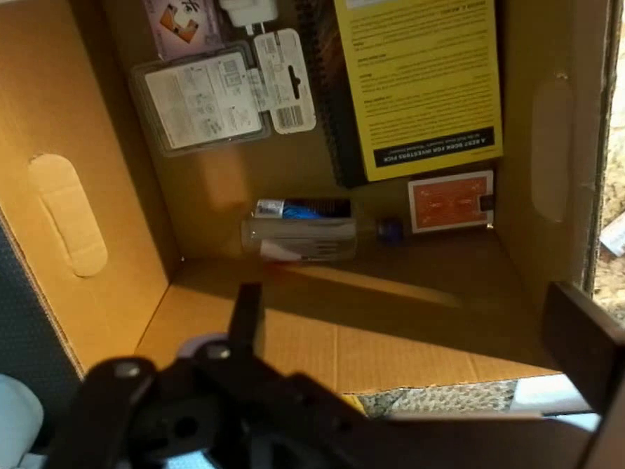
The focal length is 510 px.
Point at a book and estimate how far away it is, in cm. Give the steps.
Position in the image: (400, 55)
Opposite edges: (316, 94), (498, 82)
Size in pixels = sqrt((498 - 316)^2 + (94 - 82)^2) = 182 px
Physical size ≈ 17.5 cm
Distance = focal length * physical size / size in pixels = 510 * 17.5 / 182 = 49.0 cm
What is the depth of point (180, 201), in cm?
60.5
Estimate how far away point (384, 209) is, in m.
0.590
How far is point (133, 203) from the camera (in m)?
0.510
